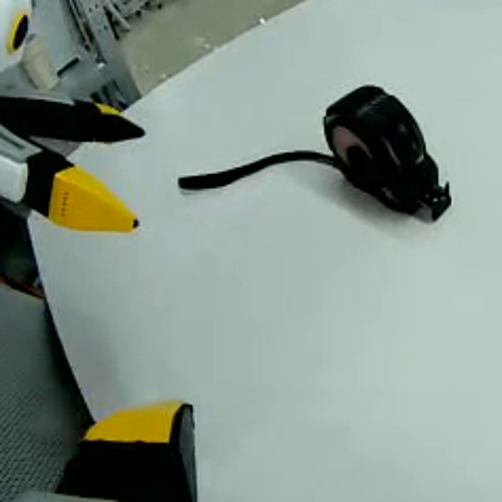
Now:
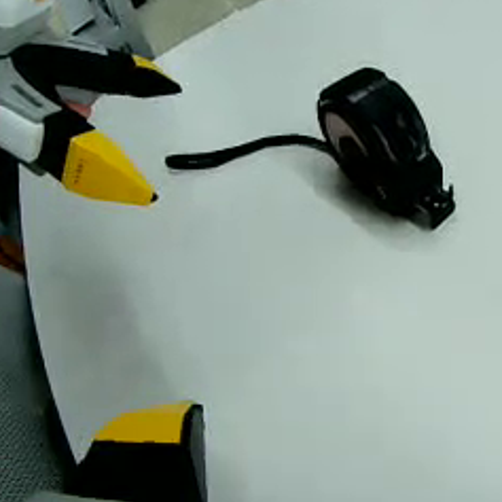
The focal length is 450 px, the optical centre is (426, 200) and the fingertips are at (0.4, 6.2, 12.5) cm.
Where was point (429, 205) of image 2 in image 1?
[429, 201]
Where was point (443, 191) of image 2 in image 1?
[440, 187]
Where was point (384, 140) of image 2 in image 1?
[389, 146]
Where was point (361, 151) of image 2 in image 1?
[368, 157]
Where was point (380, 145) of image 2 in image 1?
[385, 150]
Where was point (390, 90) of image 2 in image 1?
[390, 103]
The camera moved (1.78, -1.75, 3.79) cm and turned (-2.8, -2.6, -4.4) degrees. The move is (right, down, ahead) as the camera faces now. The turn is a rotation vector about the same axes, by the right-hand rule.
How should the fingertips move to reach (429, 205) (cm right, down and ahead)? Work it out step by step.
In image 1: (429, 201)
Lens distortion: small
Without the rotation = (429, 201) rotated by (2.8, 2.6, 4.4) degrees = (450, 180)
Shift in y = 180 - 205 = -25 px
Pixels from centre = 180 - 200 = -20 px
Depth = (focal length * move down - pixels from centre * move ahead) / shift = (450 * (-1.75) - (-20) * 3.79) / (-25) = (-787.5 - (-75.8)) / (-25) = -711.7 / (-25) = 28.5 cm
Right of the camera = (x - centre x) * depth / focal length = (429 - 426) * 28.5 / 450 = 0.2 cm
Down from the camera = (y - centre y) * depth / focal length = (205 - 200) * 28.5 / 450 = 0.3 cm
From the fingertips = (right, down, depth) - fingertips = (0.2, 0.3, 28.5) - (0.4, 6.2, 12.5) = (-0.2, -5.9, 16.0) cm
Would closing now pinch that exact spot? no
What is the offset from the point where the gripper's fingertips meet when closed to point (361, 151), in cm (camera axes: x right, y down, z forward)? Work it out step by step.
In image 1: (368, 157)
Lens distortion: small
Without the rotation = (368, 157) rotated by (2.8, 2.6, 4.4) degrees = (393, 131)
Shift in x = 393 - 361 = 32 px
Pixels from centre = 393 - 426 = -33 px
Depth = (focal length * move right - pixels from centre * move ahead) / shift = (450 * 1.78 - (-33) * 3.79) / 32 = (801 - (-125.07)) / 32 = 926.07 / 32 = 28.9 cm
Right of the camera = (x - centre x) * depth / focal length = (361 - 426) * 28.9 / 450 = -4.2 cm
Down from the camera = (y - centre y) * depth / focal length = (151 - 200) * 28.9 / 450 = -3.1 cm
From the fingertips = (right, down, depth) - fingertips = (-4.2, -3.1, 28.9) - (0.4, 6.2, 12.5) = (-4.6, -9.3, 16.4) cm
Would closing now pinch that exact spot? no
